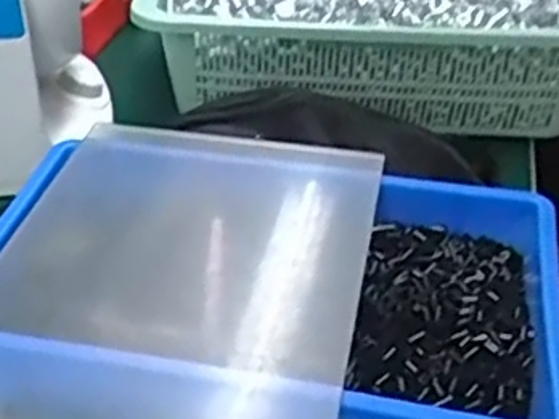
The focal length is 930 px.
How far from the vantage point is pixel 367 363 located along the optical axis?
1.815ft

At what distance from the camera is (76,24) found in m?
0.79

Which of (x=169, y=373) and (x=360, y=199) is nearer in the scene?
(x=169, y=373)

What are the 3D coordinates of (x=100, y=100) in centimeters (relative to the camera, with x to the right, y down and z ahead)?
(-16.5, -10.1, 85.3)

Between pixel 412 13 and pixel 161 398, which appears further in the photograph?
pixel 412 13

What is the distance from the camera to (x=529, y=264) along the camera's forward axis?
66.3cm

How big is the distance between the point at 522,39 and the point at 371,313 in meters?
0.36

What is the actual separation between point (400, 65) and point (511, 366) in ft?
1.12

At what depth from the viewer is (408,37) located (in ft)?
2.67

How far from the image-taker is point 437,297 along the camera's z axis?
1.925ft

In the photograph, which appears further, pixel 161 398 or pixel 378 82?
pixel 378 82

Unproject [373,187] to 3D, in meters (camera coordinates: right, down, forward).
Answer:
(0.065, -0.015, 0.667)

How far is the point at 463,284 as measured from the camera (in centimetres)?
60.2

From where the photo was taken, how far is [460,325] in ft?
1.88

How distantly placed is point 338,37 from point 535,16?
173mm

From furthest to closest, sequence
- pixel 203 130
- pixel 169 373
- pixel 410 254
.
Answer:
pixel 203 130, pixel 410 254, pixel 169 373

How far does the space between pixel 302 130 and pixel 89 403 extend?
320 mm

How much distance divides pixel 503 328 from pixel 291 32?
35.0 centimetres

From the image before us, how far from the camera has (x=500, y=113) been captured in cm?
86.9

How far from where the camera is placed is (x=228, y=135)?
73.8cm

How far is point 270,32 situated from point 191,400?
0.41m

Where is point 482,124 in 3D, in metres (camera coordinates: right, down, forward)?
(0.183, -0.076, 0.873)

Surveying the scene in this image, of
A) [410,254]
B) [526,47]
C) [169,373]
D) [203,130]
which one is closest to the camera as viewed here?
[169,373]
